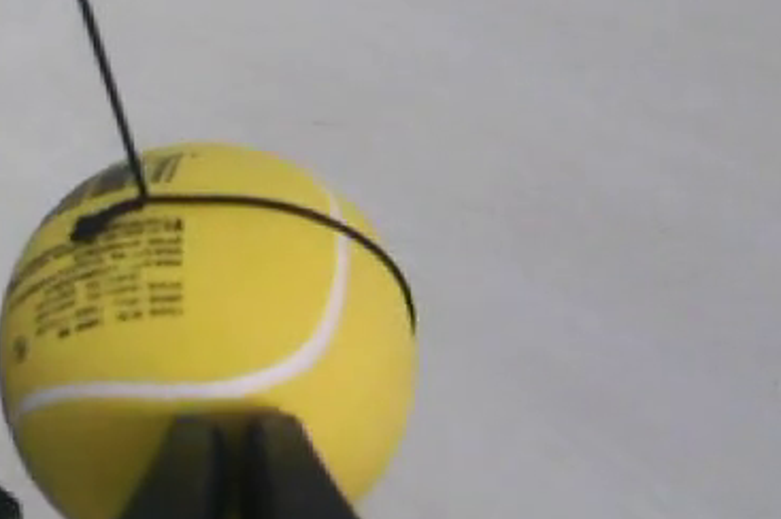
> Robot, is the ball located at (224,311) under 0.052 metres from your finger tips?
yes
